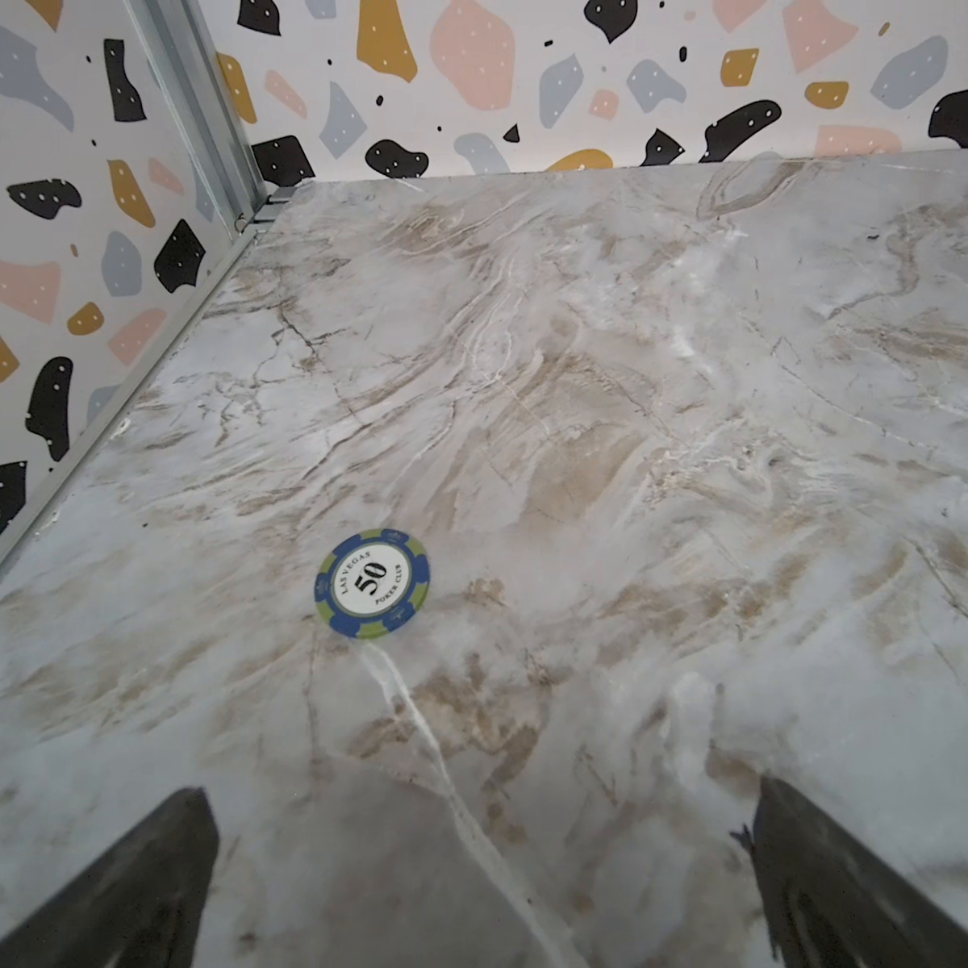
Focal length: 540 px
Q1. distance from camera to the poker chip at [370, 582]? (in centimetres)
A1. Looks like 18.4 centimetres.

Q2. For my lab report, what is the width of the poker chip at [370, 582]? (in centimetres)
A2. 4.0 centimetres wide.

